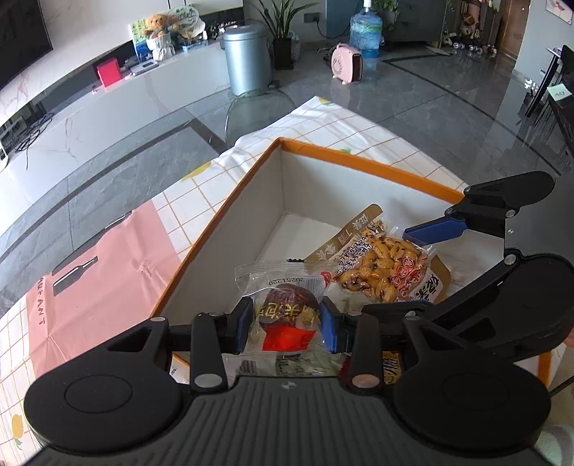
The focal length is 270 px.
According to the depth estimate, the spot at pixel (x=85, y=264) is 30.0 centimeters from the camera.
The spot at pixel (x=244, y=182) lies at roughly 21.4 centimeters from the camera.
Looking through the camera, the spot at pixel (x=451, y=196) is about 20.8 centimeters away.
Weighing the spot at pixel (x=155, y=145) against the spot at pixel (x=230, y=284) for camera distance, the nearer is the spot at pixel (x=230, y=284).
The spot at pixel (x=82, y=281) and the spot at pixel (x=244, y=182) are 27.8 centimeters apart.
